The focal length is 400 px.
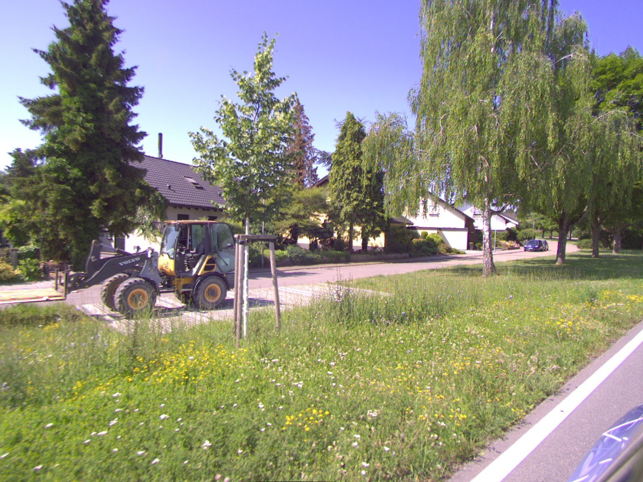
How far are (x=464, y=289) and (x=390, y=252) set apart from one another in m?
24.9

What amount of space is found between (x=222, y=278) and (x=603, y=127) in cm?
1686

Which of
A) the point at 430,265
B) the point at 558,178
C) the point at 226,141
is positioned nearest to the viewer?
the point at 226,141

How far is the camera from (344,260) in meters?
29.6

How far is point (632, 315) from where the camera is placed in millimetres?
7993

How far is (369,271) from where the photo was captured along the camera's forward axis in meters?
23.4

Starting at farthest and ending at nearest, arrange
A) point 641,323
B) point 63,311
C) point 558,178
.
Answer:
point 558,178 → point 63,311 → point 641,323

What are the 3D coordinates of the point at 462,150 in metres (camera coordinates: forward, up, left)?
(16.64, 3.55, -5.71)

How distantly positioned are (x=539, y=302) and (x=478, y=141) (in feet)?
32.2

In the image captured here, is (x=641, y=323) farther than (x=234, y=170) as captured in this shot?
Yes

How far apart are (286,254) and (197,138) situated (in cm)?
1984

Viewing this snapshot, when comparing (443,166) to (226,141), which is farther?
(443,166)

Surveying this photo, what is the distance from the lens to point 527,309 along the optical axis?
8128 millimetres

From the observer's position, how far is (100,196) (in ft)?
56.6

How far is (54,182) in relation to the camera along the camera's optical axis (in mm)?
15786

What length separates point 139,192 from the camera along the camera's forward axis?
19.3m

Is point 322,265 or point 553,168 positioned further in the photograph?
point 322,265

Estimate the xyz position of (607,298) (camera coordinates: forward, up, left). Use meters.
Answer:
(9.86, -1.30, -6.71)

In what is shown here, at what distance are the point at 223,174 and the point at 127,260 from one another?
18.6 feet

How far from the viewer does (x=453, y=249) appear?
1701 inches

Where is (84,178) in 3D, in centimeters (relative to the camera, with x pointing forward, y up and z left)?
(1711, 269, 1055)

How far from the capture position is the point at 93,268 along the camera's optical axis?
9.88m

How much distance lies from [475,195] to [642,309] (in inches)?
371
